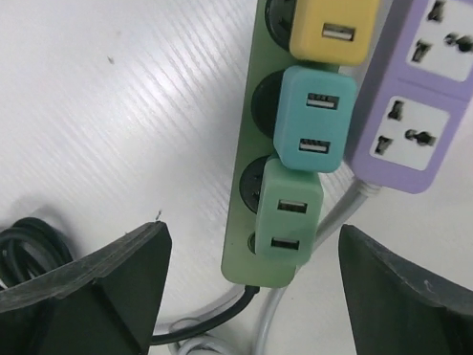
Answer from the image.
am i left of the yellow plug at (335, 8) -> Yes
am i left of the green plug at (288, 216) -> Yes
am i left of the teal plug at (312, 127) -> Yes
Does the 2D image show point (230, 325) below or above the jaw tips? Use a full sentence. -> Point (230, 325) appears below the jaw tips in the 2D image.
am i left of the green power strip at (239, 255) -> No
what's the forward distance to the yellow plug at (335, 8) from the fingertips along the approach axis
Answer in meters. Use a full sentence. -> The forward distance from the fingertips along the gripper's pointing direction to the yellow plug at (335, 8) is 0.053 meters.
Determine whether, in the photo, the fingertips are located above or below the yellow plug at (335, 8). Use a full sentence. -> The fingertips appear below the yellow plug at (335, 8) in the photo.
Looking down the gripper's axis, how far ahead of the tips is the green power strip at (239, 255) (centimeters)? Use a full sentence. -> Counting only the direction the gripper points, the green power strip at (239, 255) is ahead of the jaw tips by 2.9 centimeters.
